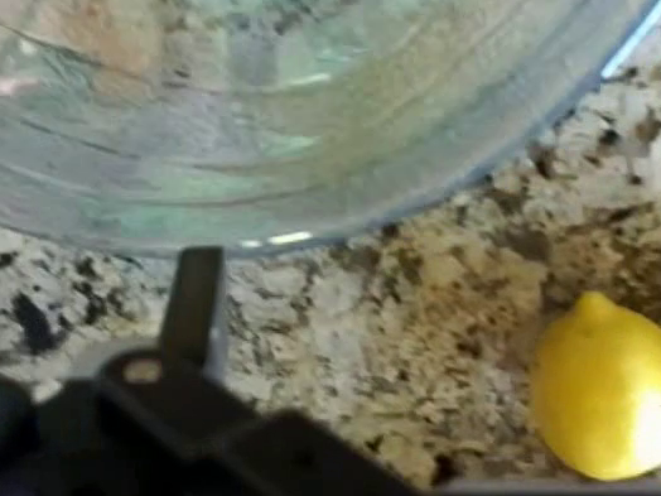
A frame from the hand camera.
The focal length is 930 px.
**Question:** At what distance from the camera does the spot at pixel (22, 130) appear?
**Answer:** I'd say 294 mm.

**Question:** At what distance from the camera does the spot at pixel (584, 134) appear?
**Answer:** I'd say 338 mm.

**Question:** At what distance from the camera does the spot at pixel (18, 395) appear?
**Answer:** I'd say 109 mm.

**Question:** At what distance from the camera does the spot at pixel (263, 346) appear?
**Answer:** I'd say 409 mm.

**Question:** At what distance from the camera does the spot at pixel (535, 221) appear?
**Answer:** I'd say 359 mm.

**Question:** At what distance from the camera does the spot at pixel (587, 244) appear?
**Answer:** I'd say 360 mm.

